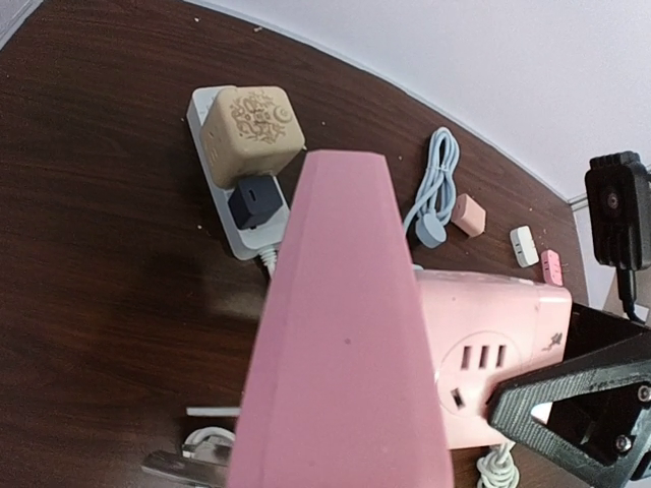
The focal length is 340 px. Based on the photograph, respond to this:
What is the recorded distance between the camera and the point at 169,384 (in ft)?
0.731

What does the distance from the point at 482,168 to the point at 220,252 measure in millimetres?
452

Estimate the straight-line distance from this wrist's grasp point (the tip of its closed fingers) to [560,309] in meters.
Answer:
0.084

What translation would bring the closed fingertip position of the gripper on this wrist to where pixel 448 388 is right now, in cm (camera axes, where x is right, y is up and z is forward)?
(3.5, 1.0, 0.6)

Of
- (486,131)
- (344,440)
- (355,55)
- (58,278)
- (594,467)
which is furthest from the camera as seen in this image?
(486,131)

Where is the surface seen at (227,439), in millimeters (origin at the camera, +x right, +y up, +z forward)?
(-79, -137, 219)

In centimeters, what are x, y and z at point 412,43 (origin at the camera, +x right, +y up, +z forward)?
(11.1, 30.1, 41.7)

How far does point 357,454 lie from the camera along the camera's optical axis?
3.9 centimetres

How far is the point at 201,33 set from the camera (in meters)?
0.321

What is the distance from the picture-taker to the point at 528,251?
1.657 ft

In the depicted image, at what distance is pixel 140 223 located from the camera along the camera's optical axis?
0.799 ft

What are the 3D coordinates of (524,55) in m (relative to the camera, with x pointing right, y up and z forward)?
(0.285, 0.298, 0.400)

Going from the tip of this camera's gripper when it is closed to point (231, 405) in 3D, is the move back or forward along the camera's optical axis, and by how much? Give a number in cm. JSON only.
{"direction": "forward", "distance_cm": 14.8}

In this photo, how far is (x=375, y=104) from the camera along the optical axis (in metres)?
0.428

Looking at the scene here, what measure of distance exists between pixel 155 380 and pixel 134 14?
0.387 meters

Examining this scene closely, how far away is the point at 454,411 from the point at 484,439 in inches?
0.76

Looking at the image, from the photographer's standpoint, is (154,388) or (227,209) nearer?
(154,388)

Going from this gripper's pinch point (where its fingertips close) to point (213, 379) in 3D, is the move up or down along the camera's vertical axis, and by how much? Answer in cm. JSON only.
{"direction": "down", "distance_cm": 4.4}

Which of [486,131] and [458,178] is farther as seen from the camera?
[486,131]

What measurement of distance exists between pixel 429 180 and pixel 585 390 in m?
0.351

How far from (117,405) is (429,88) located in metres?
0.571

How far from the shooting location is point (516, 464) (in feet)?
1.276

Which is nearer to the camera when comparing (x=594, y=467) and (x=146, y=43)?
(x=594, y=467)

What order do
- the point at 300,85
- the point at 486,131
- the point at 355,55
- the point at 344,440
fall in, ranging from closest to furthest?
the point at 344,440, the point at 300,85, the point at 355,55, the point at 486,131

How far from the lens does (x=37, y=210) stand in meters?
0.199

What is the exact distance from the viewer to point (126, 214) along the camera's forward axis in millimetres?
239

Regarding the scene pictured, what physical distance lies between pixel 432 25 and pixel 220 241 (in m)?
0.395
